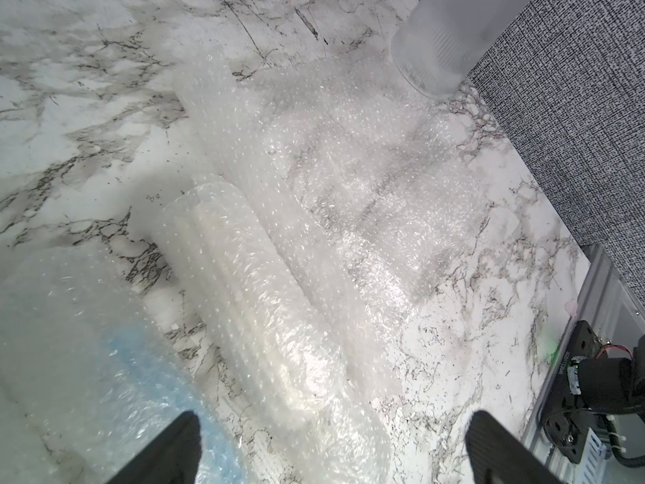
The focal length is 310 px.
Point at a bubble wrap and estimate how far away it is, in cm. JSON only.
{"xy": [269, 329], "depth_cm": 20.0}
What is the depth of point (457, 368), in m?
0.349
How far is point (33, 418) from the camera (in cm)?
15.9
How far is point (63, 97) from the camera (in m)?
0.246
